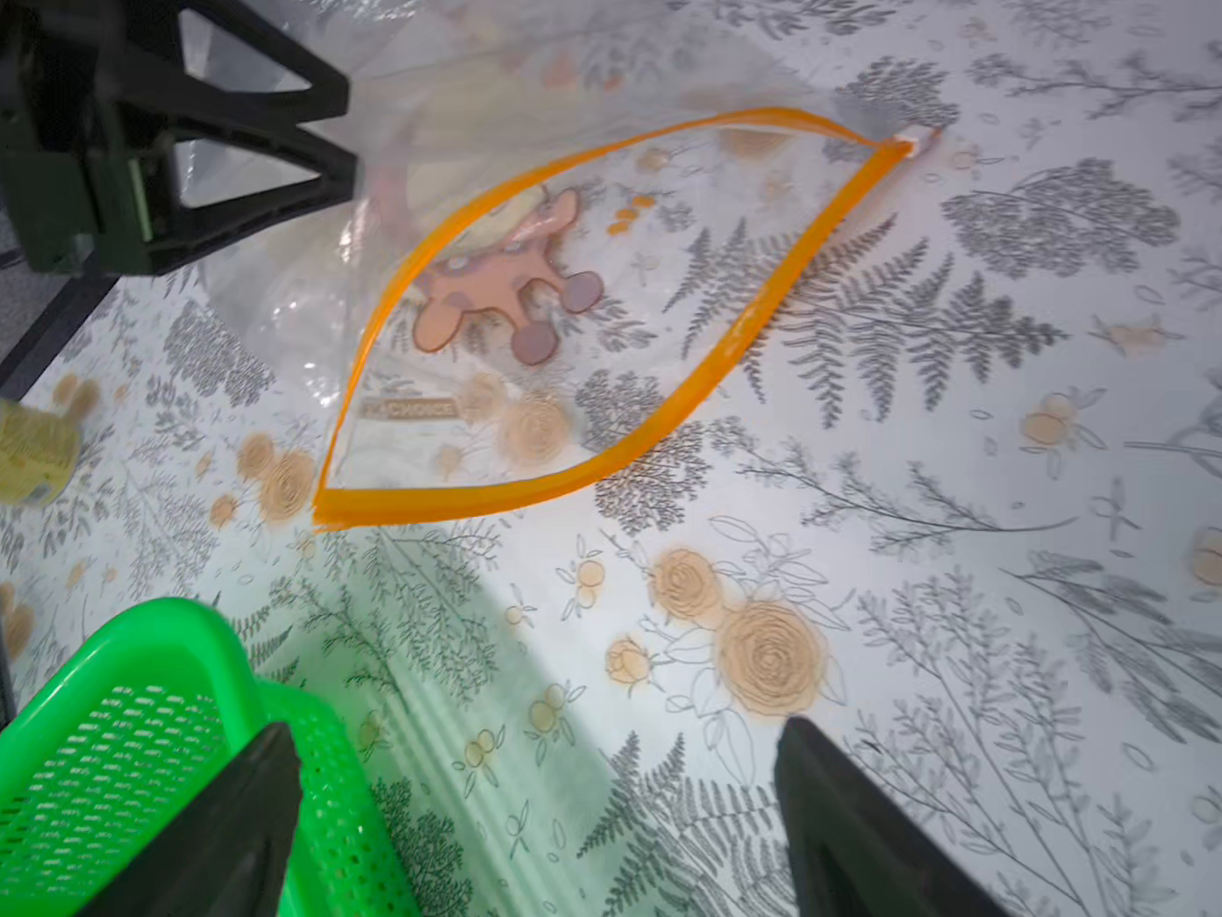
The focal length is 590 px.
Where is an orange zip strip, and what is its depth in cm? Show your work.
Position in the image: (347, 508)
Endpoints: (379, 525), (754, 108)
Span in the image = √((754 − 379)² + (525 − 108)²) = 561 px
Real span ≈ 29.9 cm
Distance = focal length × real span ÷ span in the image = 590 × 29.9 ÷ 561 = 31.4 cm
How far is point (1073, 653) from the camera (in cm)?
19.6
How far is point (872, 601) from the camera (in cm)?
22.4
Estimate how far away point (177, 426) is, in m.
0.438
